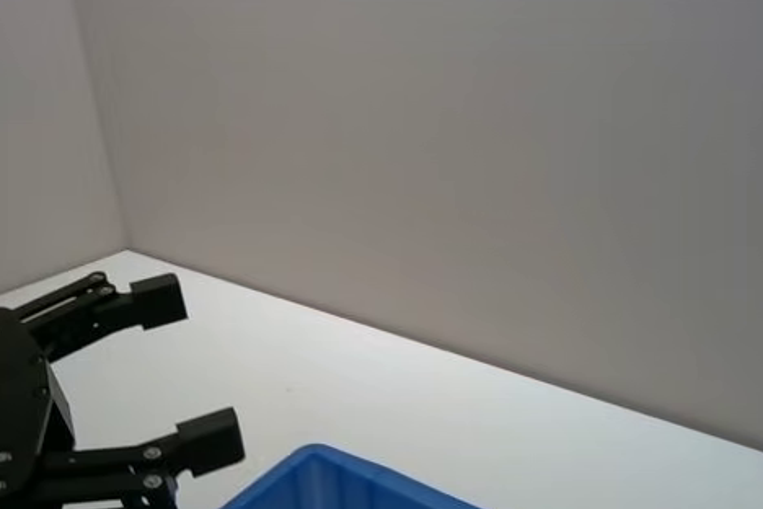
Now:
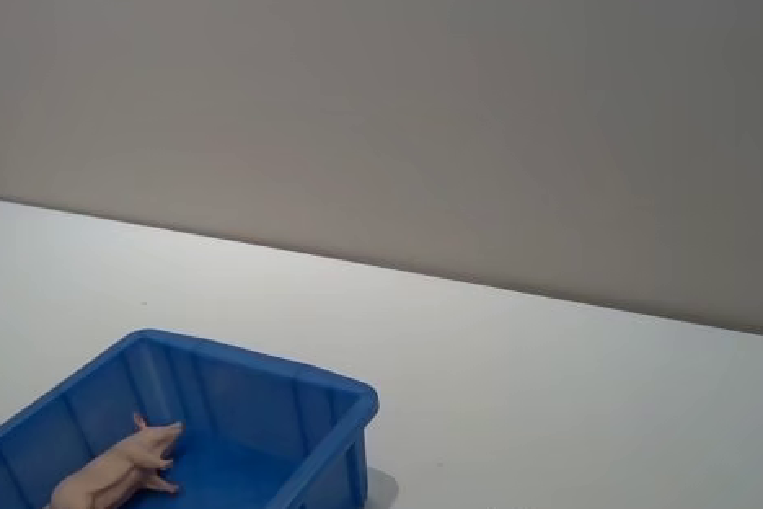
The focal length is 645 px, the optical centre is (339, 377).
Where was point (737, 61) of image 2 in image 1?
out of view
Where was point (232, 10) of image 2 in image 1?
[421, 110]
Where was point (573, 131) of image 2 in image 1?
out of view
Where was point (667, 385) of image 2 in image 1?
out of view
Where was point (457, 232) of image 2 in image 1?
[634, 361]
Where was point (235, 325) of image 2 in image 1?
[386, 431]
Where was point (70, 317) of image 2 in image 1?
[213, 396]
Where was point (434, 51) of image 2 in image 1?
[644, 177]
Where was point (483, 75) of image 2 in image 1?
[698, 209]
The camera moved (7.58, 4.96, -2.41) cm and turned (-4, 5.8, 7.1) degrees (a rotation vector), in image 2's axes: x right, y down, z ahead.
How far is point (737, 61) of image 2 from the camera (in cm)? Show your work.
Same point in image 1: out of view, so can't triangulate
Estimated depth ≈ 38.0 cm
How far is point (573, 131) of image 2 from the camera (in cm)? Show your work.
Same point in image 1: out of view, so can't triangulate
Estimated depth ≈ 45.3 cm
